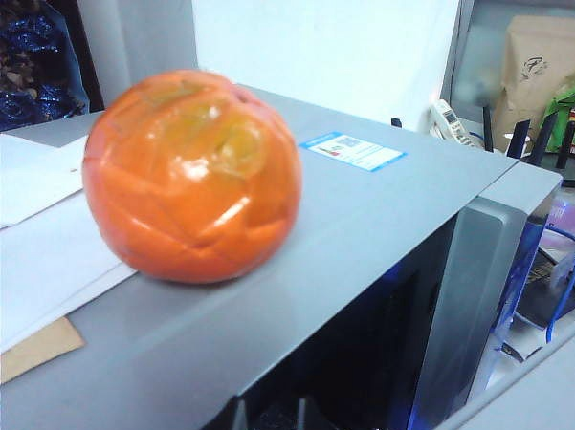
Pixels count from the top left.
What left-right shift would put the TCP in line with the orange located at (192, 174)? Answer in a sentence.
Compared with the fingertips, the orange located at (192, 174) sits off to the side by 1.1 in to the left.
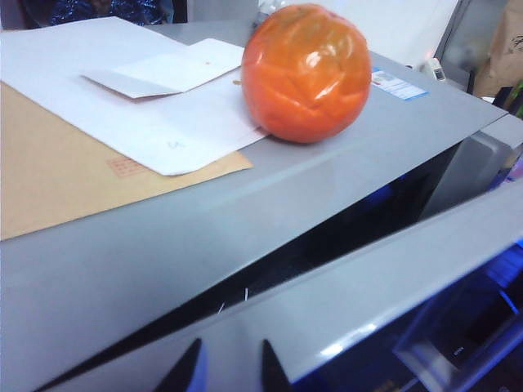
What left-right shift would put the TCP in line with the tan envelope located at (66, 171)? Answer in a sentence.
Compared with the fingertips, the tan envelope located at (66, 171) sits off to the side by 3.3 in to the left.
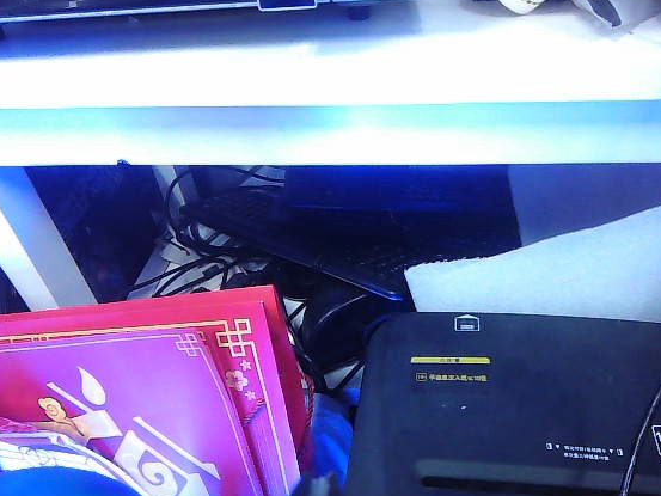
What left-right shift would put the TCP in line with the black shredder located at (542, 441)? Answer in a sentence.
Compared with the fingertips, the black shredder located at (542, 441) sits off to the side by 5.3 in to the right.
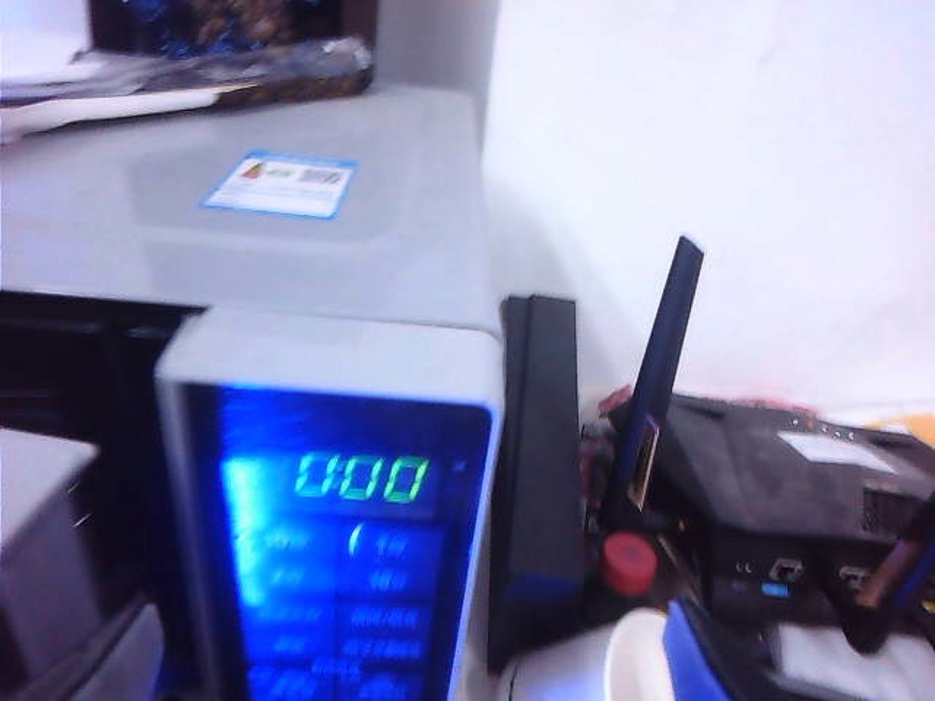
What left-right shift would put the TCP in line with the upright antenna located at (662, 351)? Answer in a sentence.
Compared with the fingertips, the upright antenna located at (662, 351) sits off to the side by 4.5 in to the right.
